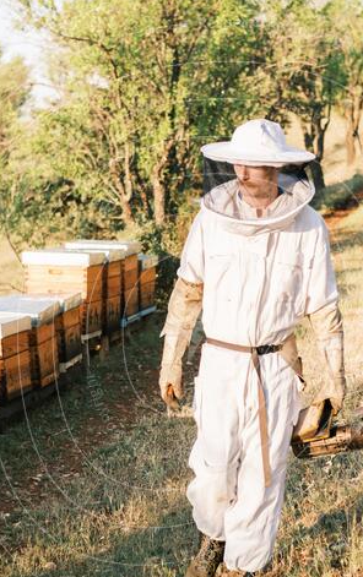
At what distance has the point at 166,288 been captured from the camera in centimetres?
1580

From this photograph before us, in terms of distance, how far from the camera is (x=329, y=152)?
4733cm

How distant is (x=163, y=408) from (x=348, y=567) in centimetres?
573

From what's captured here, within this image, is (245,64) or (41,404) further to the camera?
(245,64)

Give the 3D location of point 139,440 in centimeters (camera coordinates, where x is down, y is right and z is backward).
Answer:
(153, -43, -915)

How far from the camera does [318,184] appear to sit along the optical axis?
3299cm

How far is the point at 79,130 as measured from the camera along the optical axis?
1698 cm

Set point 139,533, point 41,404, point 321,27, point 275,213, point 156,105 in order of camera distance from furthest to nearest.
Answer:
point 321,27 → point 156,105 → point 41,404 → point 139,533 → point 275,213

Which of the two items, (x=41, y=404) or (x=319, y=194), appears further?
(x=319, y=194)

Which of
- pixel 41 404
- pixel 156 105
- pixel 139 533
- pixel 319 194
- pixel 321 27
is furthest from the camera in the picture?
pixel 319 194

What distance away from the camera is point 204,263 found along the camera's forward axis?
15.9ft

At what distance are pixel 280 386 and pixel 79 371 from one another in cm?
732

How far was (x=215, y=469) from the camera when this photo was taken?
4.77 metres

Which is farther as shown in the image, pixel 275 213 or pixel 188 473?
pixel 188 473

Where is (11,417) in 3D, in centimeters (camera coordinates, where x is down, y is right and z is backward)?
(132, -174, -935)

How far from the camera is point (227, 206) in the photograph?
4.72m

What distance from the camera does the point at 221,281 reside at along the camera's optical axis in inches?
187

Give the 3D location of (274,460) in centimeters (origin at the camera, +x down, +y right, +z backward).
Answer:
(89, 48, -470)

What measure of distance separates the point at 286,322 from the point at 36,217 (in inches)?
632

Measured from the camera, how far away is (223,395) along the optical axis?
15.5 feet

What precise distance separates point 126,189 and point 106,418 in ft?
21.3

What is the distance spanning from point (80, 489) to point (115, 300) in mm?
5120

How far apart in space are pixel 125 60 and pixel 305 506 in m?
11.0
